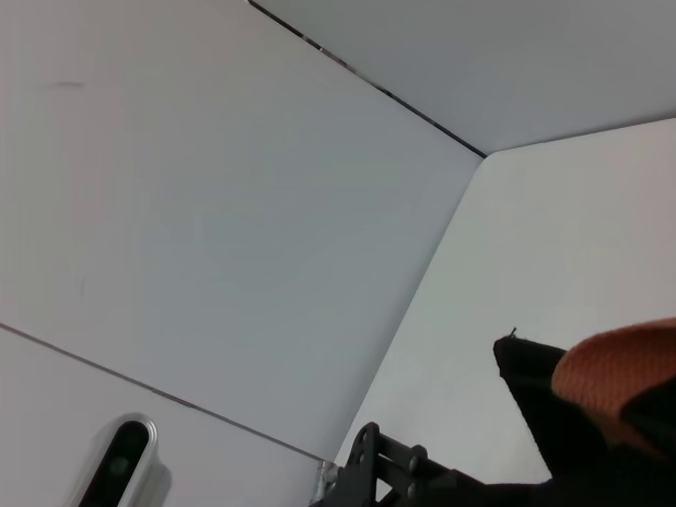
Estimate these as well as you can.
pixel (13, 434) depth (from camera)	67cm
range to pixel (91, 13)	66cm
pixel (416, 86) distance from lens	72cm
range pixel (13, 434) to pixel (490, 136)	59cm
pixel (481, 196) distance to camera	75cm
